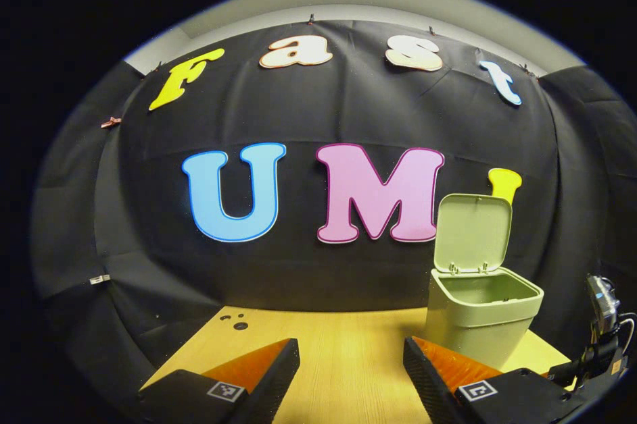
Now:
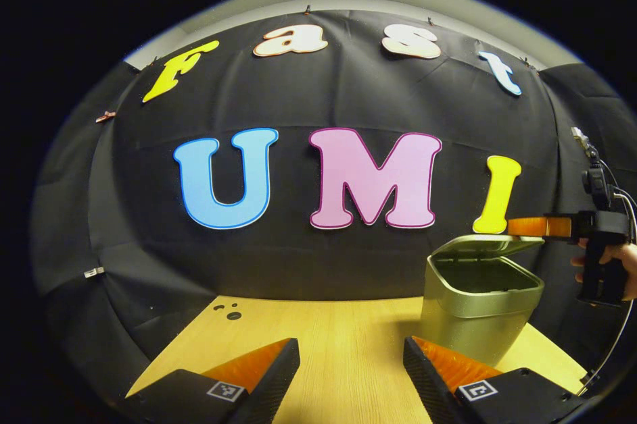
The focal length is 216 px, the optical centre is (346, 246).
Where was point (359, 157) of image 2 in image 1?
[364, 173]
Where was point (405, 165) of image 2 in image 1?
[409, 181]
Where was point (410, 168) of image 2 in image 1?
[414, 183]
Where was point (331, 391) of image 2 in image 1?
[337, 399]
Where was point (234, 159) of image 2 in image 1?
[242, 173]
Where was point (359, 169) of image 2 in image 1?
[365, 184]
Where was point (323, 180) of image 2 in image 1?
[330, 195]
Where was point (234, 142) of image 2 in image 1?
[243, 155]
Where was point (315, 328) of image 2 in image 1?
[321, 338]
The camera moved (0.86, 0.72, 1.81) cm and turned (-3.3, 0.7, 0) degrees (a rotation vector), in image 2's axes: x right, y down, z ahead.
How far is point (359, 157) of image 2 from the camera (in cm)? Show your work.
Match in image 1: (364, 173)
Lens distortion: too large to triangulate
Estimated depth ≈ 51.9 cm
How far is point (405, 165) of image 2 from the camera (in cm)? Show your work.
Match in image 1: (409, 181)
Lens distortion: too large to triangulate
Estimated depth ≈ 54.0 cm
